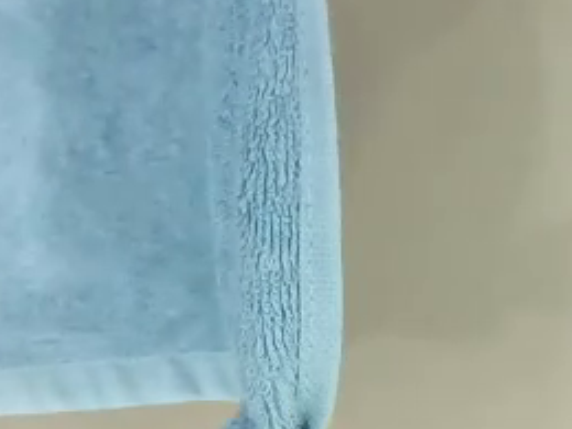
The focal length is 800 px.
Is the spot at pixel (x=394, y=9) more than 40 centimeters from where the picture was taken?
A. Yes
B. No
B. No
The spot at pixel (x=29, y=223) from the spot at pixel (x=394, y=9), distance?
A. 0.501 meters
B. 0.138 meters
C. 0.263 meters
B. 0.138 meters
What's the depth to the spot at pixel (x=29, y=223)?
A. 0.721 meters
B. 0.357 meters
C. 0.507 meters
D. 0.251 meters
D. 0.251 meters
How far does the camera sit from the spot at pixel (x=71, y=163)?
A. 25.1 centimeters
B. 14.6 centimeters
A. 25.1 centimeters
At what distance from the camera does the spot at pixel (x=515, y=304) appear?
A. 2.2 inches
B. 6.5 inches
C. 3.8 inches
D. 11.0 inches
D. 11.0 inches
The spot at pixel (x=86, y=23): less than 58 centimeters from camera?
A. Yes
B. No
A. Yes
